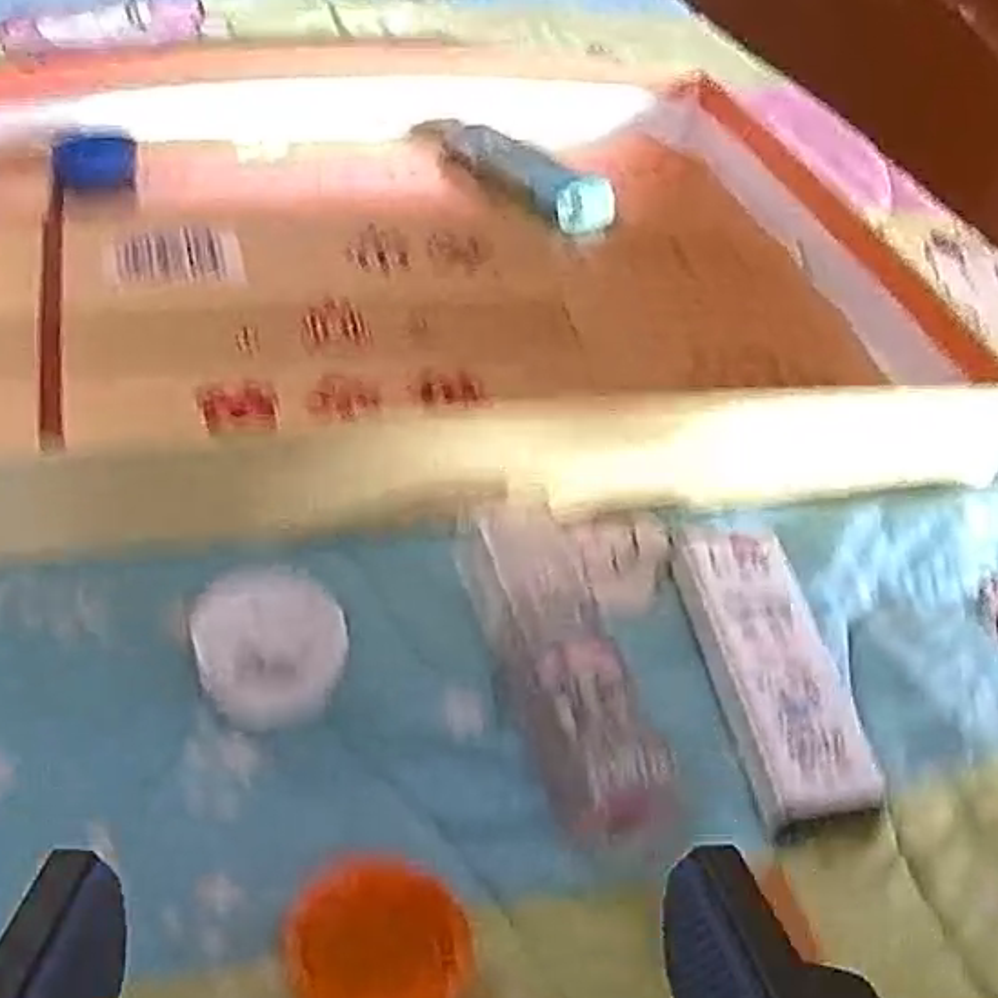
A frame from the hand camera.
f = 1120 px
Q1. If the white cap @ (266, 633) marks the destination, how far should the blue cap @ (95, 159) travel left/right, up/down and forward/back as the camera sees it?
A. 3.1 inches left, 6.1 inches down, 5.1 inches back
B. 3.1 inches left, 6.1 inches up, 5.1 inches back
C. 3.1 inches right, 6.1 inches up, 5.1 inches back
D. 3.1 inches right, 6.1 inches down, 5.1 inches back
A1. D.

Q2. Does the white cap @ (266, 633) measure more than 2 inches in width?
A. Yes
B. No
A2. B.

Q3. To head to the orange cap @ (377, 938), should the blue cap @ (95, 159) move down or up in the image?
A. up
B. down
A3. B.

Q4. Moving the blue cap @ (95, 159) so it sits at the orange cap @ (377, 938): farther from the camera, or closer to the camera?
A. farther
B. closer
A4. B.

